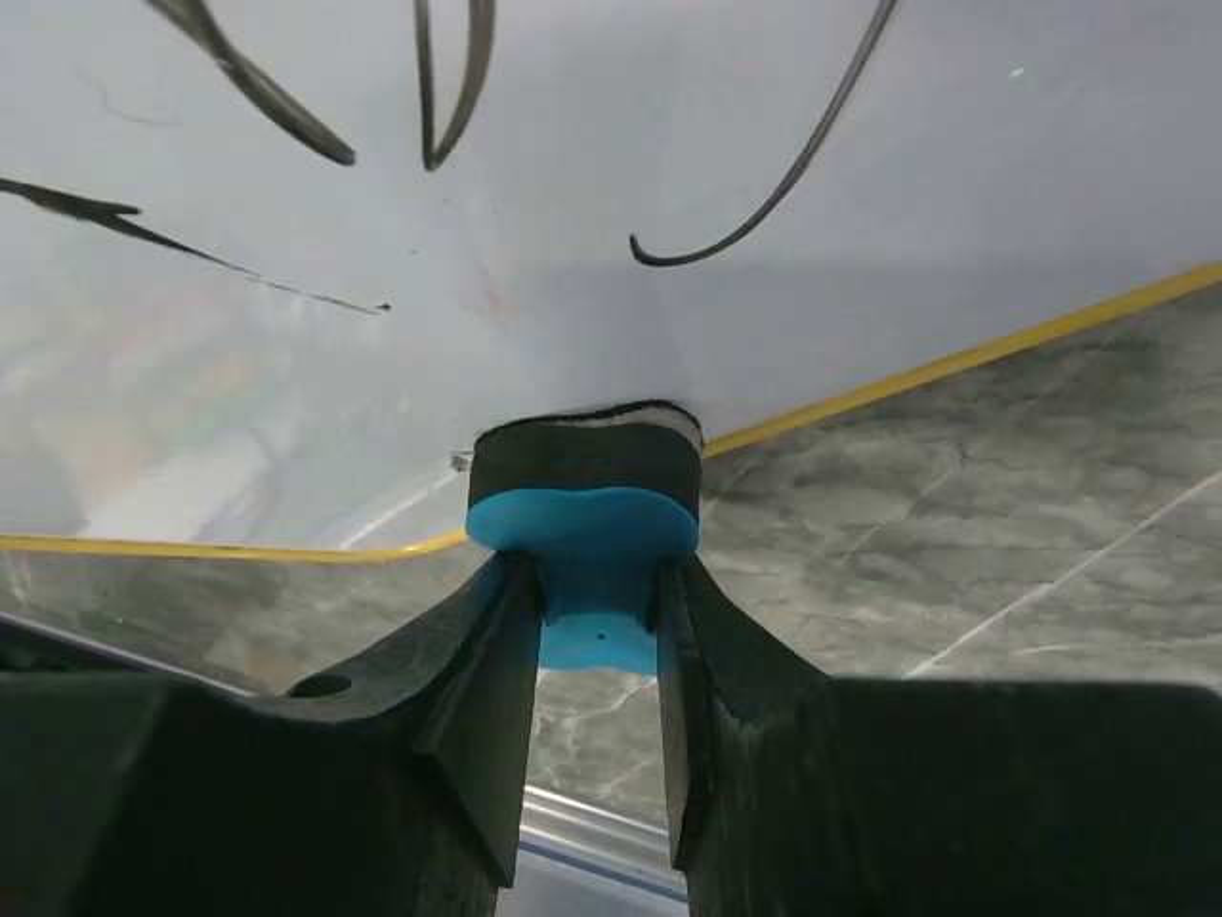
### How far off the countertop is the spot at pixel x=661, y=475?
2.0 inches

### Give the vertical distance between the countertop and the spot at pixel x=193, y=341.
2.5 inches

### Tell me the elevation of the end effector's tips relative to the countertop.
1.7 inches

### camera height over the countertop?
5.4 inches

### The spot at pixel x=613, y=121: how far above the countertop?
2.0 inches

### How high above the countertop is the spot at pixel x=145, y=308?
2.6 inches

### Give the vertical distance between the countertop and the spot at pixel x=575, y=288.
1.9 inches

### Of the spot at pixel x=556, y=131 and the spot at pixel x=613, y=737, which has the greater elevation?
the spot at pixel x=556, y=131

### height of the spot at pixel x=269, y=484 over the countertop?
2.3 inches

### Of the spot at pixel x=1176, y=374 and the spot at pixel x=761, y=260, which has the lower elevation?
the spot at pixel x=1176, y=374

